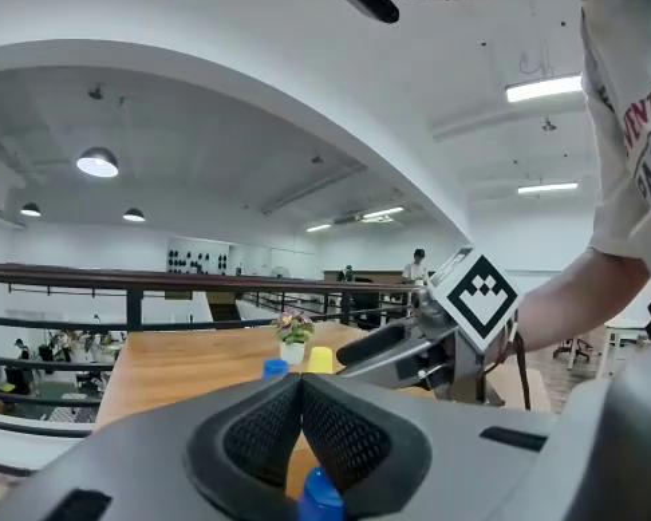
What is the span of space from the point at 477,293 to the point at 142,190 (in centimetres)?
605.5

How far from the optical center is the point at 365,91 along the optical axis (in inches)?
68.93

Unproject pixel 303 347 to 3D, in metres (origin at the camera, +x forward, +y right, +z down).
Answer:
(0.514, -0.057, 0.236)

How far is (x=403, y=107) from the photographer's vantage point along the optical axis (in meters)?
2.386

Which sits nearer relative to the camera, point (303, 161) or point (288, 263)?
point (303, 161)

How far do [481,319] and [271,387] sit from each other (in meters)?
0.165

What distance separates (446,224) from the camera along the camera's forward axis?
3.434 metres

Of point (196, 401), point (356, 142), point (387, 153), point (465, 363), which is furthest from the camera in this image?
point (387, 153)

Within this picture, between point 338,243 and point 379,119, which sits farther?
point 338,243

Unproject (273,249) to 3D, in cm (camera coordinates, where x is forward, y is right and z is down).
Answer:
(522.9, -136.0, -29.4)

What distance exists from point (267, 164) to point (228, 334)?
3883 mm

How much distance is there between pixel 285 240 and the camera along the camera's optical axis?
5.410m

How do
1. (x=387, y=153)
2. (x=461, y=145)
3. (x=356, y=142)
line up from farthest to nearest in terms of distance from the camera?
(x=461, y=145), (x=387, y=153), (x=356, y=142)

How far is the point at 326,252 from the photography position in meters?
5.752

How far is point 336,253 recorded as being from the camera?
5.667 meters

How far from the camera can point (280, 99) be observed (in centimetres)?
108.5

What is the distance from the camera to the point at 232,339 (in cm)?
63.7

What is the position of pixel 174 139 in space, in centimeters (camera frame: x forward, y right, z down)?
(270.4, -255.5, -218.4)

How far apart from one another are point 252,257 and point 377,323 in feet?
11.608

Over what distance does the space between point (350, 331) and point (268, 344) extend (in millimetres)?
449

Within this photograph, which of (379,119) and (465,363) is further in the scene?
(379,119)

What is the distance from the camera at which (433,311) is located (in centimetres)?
17.5

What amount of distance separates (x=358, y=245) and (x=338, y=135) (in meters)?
4.328
